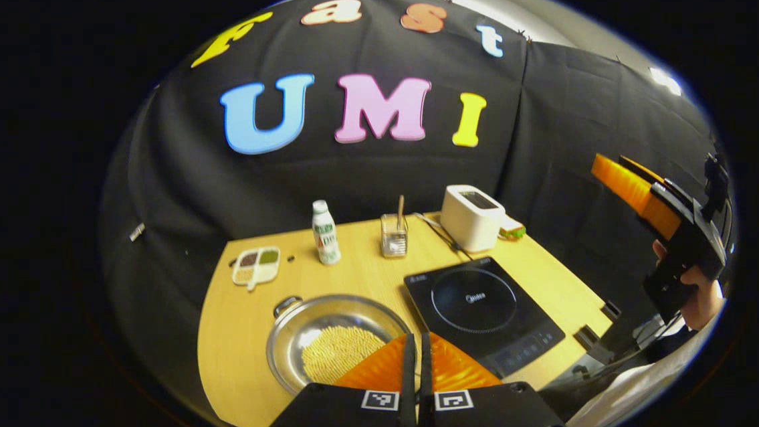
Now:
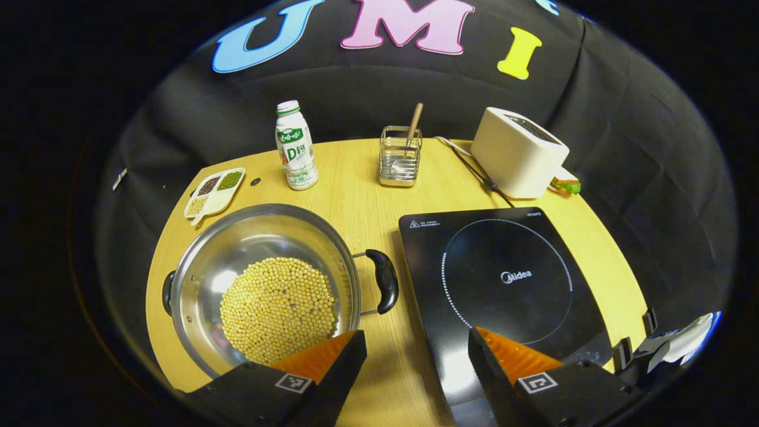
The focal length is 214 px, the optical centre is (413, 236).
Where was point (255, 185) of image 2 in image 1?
[291, 261]
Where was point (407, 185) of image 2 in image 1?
[402, 256]
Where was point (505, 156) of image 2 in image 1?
[462, 225]
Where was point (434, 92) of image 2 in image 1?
[408, 172]
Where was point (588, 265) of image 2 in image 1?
[536, 284]
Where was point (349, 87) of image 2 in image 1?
[346, 181]
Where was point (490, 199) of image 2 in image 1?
[457, 256]
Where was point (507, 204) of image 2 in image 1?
[468, 258]
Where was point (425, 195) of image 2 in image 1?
[415, 261]
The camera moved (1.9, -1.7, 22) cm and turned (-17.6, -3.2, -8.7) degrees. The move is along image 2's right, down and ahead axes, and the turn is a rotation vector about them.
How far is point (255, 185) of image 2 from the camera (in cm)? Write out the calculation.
In image 1: (291, 261)
Lens distortion: too large to triangulate
Estimated depth ≈ 37.8 cm
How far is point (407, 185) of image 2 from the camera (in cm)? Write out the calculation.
In image 1: (402, 256)
Lens distortion: small
Corrected for the turn = (402, 256) rotated by (17.6, 3.2, 8.7) degrees = (416, 189)
Parallax in x = 416 − 407 = 9 px, too small to triangulate
Estimated depth ≈ 40.2 cm
